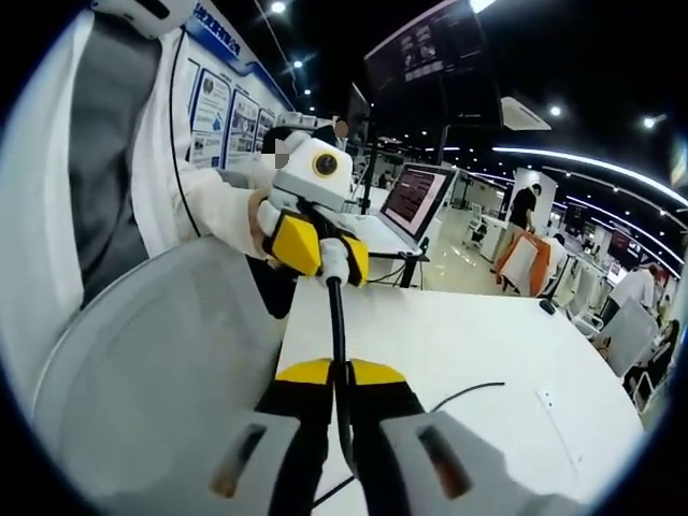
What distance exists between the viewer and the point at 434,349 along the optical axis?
17.93 inches

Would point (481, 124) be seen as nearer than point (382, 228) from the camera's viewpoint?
Yes

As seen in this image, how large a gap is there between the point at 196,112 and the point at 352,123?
4.948 feet

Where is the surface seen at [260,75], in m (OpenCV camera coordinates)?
(-1.254, -2.764, 2.418)

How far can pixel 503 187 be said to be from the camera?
14.013 feet

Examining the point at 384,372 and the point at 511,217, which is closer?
the point at 384,372

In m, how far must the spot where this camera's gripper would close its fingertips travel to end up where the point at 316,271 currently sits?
0.058

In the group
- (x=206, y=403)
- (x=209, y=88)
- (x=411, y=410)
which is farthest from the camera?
(x=209, y=88)

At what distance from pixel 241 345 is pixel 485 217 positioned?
14.558 feet

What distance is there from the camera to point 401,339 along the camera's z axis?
0.479 m

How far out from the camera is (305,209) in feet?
0.702

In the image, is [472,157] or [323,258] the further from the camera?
[472,157]

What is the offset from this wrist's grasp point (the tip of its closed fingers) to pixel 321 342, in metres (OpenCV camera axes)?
(-0.048, 0.108, 0.312)

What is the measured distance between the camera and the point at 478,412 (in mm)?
294

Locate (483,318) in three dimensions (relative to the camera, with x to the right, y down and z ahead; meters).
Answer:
(0.433, 0.187, 0.591)

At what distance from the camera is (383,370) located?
99 millimetres

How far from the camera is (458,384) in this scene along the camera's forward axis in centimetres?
36.1

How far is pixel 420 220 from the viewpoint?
0.589 metres

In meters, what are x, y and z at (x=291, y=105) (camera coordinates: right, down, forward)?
(-1.129, -3.330, 4.036)

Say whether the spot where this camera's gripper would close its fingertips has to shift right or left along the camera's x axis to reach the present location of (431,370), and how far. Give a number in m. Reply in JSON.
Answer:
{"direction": "right", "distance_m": 0.175}

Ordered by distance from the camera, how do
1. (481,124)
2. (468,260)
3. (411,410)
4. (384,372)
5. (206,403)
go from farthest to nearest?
(468,260) → (481,124) → (206,403) → (384,372) → (411,410)

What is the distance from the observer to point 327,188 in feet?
0.737

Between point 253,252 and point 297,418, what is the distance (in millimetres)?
240

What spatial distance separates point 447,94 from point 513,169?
583.1 centimetres

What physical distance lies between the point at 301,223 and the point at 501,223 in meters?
4.353

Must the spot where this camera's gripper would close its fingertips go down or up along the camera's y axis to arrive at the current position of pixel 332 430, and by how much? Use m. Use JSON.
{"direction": "down", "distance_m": 0.190}

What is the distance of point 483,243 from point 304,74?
181.03 inches
